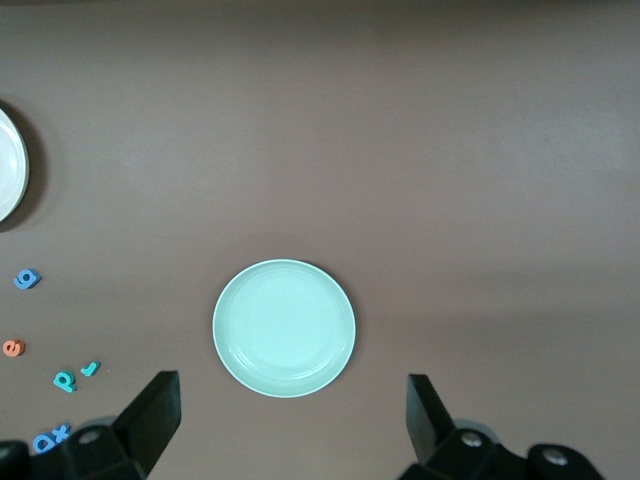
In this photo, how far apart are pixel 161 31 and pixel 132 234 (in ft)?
0.936

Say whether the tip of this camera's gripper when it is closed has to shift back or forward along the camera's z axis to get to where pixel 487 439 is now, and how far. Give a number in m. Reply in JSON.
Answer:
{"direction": "back", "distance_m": 0.059}

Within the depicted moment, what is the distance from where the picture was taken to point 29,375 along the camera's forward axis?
0.590 m

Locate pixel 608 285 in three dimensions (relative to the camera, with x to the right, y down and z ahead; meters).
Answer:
(0.396, 0.061, 0.531)

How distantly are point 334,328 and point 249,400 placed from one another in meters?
0.172

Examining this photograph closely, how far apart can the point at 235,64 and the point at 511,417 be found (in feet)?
2.082

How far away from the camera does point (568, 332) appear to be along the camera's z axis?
54.0 centimetres

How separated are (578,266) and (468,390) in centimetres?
23.2

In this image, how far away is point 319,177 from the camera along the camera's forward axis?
53.6 cm

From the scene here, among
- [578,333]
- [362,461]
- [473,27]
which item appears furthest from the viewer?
[362,461]

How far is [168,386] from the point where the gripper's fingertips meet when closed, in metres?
0.052

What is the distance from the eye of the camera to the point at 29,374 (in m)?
0.589

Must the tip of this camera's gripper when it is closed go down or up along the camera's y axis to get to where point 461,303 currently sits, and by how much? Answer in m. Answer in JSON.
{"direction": "down", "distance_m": 0.028}

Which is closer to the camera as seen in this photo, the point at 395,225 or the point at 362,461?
the point at 395,225

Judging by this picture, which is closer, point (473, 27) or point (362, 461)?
point (473, 27)

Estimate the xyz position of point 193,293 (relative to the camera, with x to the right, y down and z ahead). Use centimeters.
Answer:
(-18.8, 7.6, 56.3)

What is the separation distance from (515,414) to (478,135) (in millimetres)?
402

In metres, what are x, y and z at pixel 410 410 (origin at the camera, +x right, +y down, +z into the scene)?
(0.032, 0.061, 0.138)

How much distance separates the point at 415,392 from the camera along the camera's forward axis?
0.436 ft

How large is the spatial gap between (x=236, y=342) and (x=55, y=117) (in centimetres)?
41.2

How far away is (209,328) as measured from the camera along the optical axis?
0.567 m

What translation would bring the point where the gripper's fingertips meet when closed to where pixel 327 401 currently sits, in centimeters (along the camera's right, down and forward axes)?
(1.8, 17.6, 40.5)

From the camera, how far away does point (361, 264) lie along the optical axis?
1.789 ft

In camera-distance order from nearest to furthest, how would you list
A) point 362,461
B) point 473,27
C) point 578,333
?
point 473,27 < point 578,333 < point 362,461

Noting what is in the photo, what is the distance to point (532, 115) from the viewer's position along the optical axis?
0.513 m

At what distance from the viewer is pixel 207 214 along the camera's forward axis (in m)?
0.549
